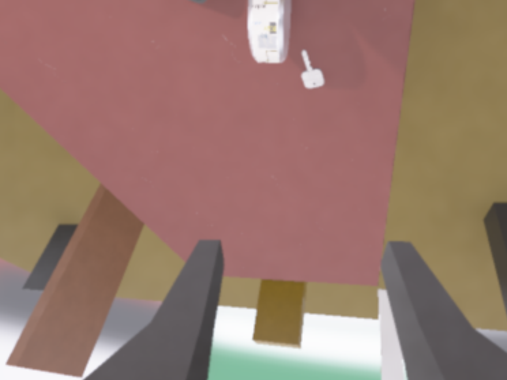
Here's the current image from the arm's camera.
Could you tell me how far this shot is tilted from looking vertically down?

57°

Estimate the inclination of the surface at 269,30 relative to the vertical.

73°

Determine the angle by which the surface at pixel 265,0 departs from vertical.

37°

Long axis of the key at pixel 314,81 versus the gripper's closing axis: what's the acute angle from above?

70°

